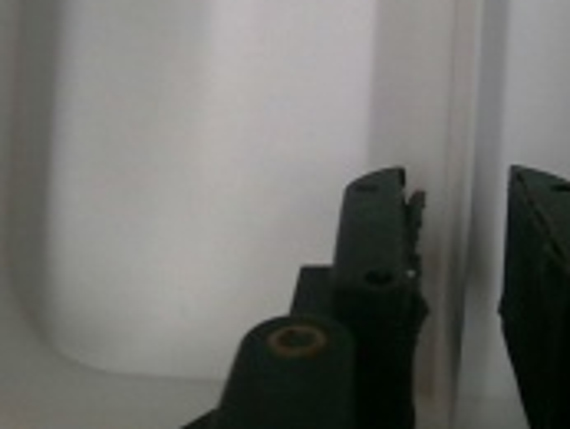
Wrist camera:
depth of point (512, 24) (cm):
11.8
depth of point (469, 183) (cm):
10.2
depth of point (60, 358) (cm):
12.6
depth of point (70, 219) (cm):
12.9
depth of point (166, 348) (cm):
12.2
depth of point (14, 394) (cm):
9.8
